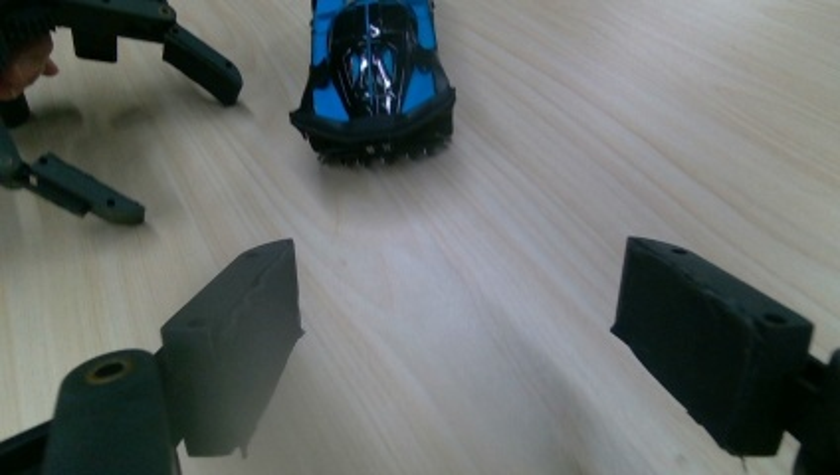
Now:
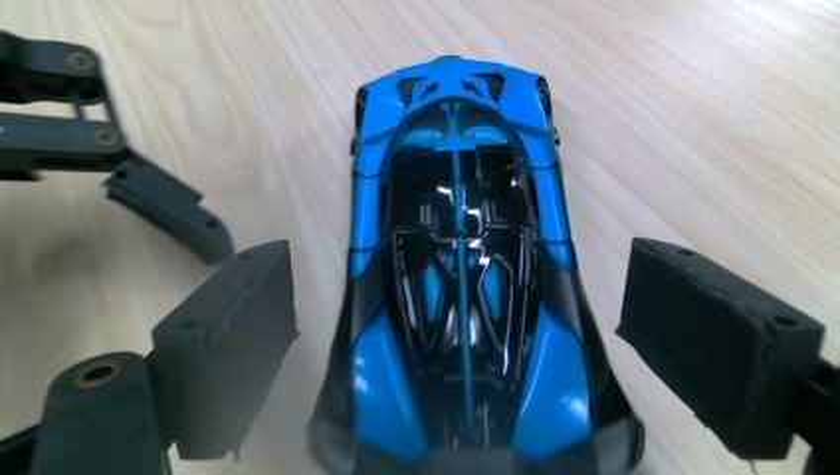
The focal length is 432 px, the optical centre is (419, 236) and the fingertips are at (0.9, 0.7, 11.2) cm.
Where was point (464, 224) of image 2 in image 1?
[373, 33]
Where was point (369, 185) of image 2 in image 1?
[321, 37]
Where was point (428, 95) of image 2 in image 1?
out of view
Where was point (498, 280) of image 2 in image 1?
[391, 56]
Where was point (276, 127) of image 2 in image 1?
[262, 35]
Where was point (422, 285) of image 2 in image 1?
[350, 65]
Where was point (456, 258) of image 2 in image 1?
[367, 48]
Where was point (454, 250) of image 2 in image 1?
[366, 45]
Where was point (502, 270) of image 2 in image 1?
[393, 47]
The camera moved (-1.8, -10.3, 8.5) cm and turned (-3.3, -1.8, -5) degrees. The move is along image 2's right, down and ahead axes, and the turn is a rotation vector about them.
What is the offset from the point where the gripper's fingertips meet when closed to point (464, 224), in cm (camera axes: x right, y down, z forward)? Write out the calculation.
In image 1: (373, 33)
Lens distortion: small
Without the rotation = (373, 33) rotated by (3.3, 1.8, 5) degrees = (405, -1)
Disparity in y = -1 - 224 = -225 px
Pixels from centre = -1 - 236 = -237 px
Depth = (focal length * move down - pixels from centre * move ahead) / disparity = (432 * (-10.3) - (-237) * 8.5) / (-225) = (-4449.6 - (-2014.5)) / (-225) = -2435.1 / (-225) = 10.8 cm
Right of the camera = (x - centre x) * depth / focal length = (464 - 419) * 10.8 / 432 = 1.1 cm
Down from the camera = (y - centre y) * depth / focal length = (224 - 236) * 10.8 / 432 = -0.3 cm
From the fingertips = (right, down, depth) - fingertips = (1.1, -0.3, 10.8) - (0.9, 0.7, 11.2) = (0.2, -1.0, -0.4) cm
Between the fingers? maybe
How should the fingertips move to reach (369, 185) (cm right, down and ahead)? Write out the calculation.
In image 1: (321, 37)
Lens distortion: small
Without the rotation = (321, 37) rotated by (3.3, 1.8, 5) degrees = (352, 0)
Disparity in y = 0 - 185 = -185 px
Pixels from centre = 0 - 236 = -236 px
Depth = (focal length * move down - pixels from centre * move ahead) / disparity = (432 * (-10.3) - (-236) * 8.5) / (-185) = (-4449.6 - (-2006)) / (-185) = -2443.6 / (-185) = 13.2 cm
Right of the camera = (x - centre x) * depth / focal length = (369 - 419) * 13.2 / 432 = -1.5 cm
Down from the camera = (y - centre y) * depth / focal length = (185 - 236) * 13.2 / 432 = -1.6 cm
From the fingertips = (right, down, depth) - fingertips = (-1.5, -1.6, 13.2) - (0.9, 0.7, 11.2) = (-2.4, -2.3, 2.0) cm
Between the fingers? no
